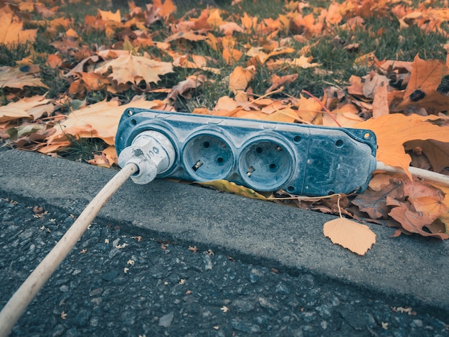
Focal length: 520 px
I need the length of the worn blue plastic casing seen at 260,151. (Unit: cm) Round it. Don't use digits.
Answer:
twenty-one centimetres
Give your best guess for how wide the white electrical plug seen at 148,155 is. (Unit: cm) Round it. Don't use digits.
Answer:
four centimetres
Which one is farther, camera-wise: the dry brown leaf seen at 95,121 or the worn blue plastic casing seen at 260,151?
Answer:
the dry brown leaf
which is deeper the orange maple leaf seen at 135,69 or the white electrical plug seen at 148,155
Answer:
the orange maple leaf
